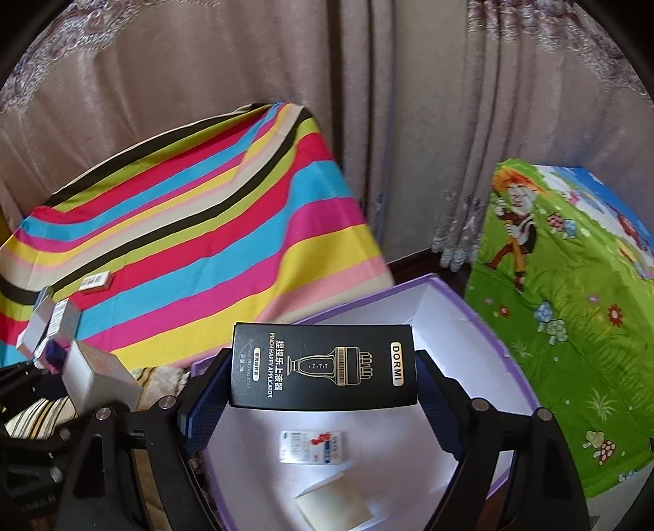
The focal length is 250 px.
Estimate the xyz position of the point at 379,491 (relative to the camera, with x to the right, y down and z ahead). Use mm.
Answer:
(62, 227, 199)

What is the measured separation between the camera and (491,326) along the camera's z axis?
1.678 feet

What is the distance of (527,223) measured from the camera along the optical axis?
0.346 metres

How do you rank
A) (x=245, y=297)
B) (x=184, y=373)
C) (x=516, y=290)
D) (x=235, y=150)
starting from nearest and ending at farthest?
(x=184, y=373)
(x=245, y=297)
(x=516, y=290)
(x=235, y=150)

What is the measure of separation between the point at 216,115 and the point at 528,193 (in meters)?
0.762

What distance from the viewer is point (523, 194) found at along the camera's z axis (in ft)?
1.091

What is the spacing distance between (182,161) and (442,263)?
106.7cm

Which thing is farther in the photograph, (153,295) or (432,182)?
(432,182)

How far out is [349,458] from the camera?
8.82 inches

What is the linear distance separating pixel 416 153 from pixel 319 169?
56.1 cm

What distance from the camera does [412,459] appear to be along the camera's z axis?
0.739 ft

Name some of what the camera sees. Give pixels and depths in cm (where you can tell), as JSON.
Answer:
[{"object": "white box", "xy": [98, 378]}, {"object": "black DORMI box", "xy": [322, 366], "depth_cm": 9.9}, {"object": "open storage box", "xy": [507, 362], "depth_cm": 21.0}, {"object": "green cartoon-print box", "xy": [572, 306]}, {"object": "beige flat box", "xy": [332, 506]}, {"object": "small white printed packet", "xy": [312, 447], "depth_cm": 23.2}]

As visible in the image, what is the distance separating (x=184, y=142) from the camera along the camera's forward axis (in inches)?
20.44

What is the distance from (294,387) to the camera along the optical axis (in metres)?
0.095

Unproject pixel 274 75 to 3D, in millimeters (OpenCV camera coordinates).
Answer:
(-120, -508, 456)

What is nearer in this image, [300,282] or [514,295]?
[300,282]

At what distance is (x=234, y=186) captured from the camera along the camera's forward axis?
0.451m

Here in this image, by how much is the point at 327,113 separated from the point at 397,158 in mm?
283
